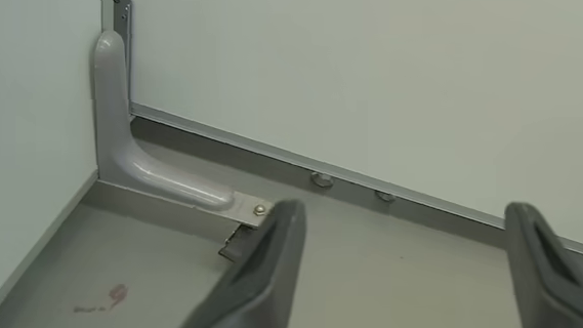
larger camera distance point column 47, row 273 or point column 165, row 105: point column 165, row 105
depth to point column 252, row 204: 626 mm
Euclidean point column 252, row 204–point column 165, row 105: 184 mm
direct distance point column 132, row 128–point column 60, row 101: 302 mm
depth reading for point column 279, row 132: 688 mm
